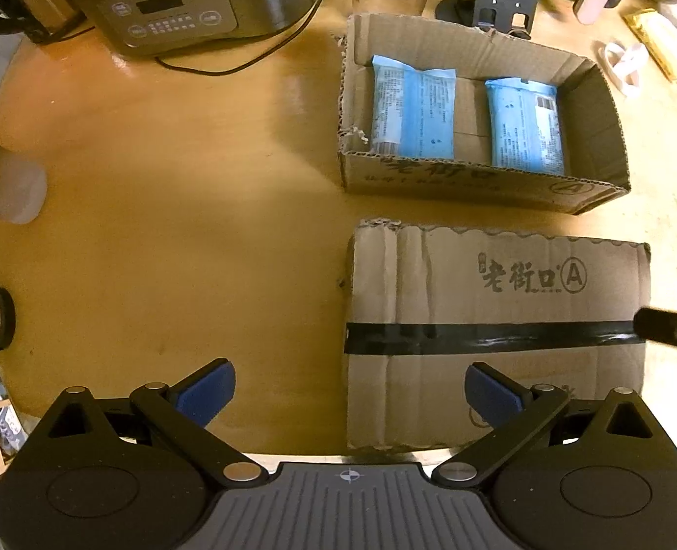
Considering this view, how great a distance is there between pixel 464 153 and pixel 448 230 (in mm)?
120

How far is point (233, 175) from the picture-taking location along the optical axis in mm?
287

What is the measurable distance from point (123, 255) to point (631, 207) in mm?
488

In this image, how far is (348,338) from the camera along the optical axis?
0.199m

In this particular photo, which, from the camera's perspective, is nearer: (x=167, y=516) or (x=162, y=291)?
(x=167, y=516)

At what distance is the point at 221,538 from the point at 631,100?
0.515 meters

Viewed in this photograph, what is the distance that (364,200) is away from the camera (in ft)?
0.944

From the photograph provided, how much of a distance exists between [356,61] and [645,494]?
0.333 metres

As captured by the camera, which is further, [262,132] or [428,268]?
[262,132]

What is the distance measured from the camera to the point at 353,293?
20.0 cm

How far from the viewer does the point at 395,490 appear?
0.186 feet

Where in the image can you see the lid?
[496,336]

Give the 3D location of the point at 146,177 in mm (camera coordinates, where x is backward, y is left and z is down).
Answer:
(-287, 168, -89)

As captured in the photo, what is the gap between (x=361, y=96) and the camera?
0.945 ft

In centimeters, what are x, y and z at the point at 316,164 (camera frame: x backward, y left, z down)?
(-28.8, 1.8, -8.9)

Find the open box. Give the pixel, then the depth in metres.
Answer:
(484, 184), 0.249 metres

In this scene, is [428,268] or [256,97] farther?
[256,97]

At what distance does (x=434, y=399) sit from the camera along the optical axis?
0.196 m

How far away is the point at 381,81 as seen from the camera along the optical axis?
0.271 metres
